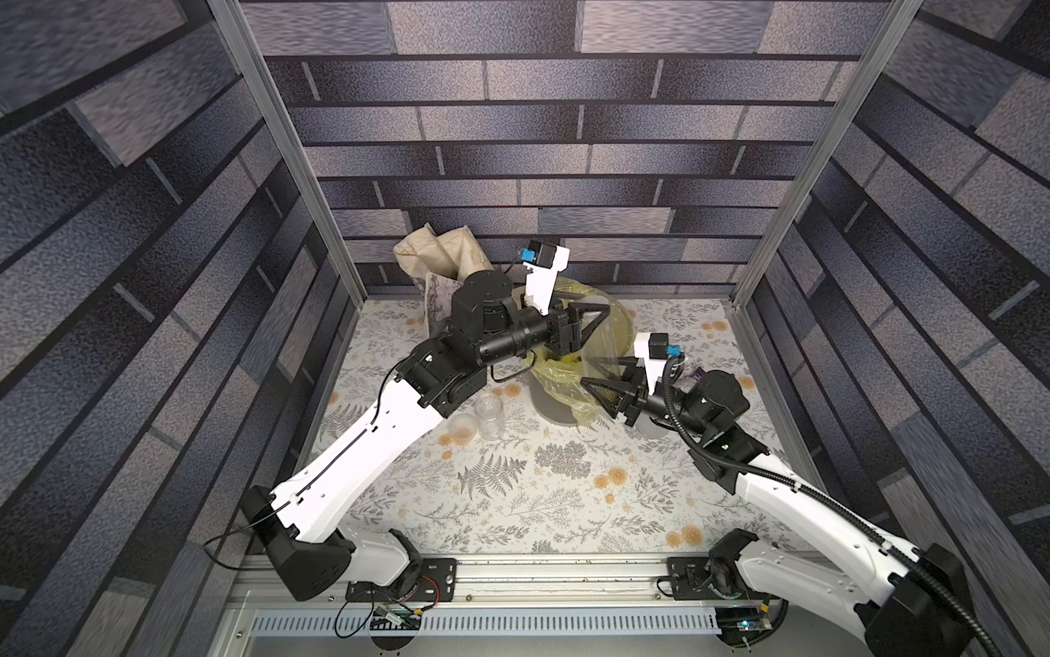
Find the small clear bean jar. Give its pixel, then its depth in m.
(492, 424), 0.939 m
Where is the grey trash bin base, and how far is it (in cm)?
(559, 409), 71.9 cm
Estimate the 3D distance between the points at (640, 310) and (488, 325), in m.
0.845
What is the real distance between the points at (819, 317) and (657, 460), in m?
0.506
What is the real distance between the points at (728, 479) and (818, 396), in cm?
54.9
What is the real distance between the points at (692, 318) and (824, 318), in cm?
33.8
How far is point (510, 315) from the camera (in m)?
0.454
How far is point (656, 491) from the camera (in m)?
0.864
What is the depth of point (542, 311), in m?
0.530
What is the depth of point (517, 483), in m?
0.874
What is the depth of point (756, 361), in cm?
110.9
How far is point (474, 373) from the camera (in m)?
0.461
